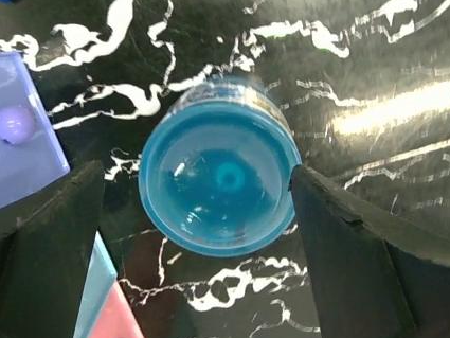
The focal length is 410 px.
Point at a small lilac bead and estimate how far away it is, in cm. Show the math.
Pixel: (12, 123)
Opposite edges: (13, 106), (19, 143)
Size in pixels = sqrt((19 - 13)**2 + (143 - 106)**2) = 37 px
Physical size ~ 1.8 cm
Depth = focal length * physical size / size in pixels = 410 * 1.8 / 37 = 19.9 cm
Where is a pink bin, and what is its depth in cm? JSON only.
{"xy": [118, 333], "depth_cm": 24.3}
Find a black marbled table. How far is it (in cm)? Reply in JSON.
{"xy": [372, 20], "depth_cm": 20.6}
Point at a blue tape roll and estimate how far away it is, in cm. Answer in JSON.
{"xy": [218, 179], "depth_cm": 16.0}
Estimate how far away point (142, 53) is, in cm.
22.1
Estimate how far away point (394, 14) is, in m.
0.204
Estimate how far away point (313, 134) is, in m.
0.223
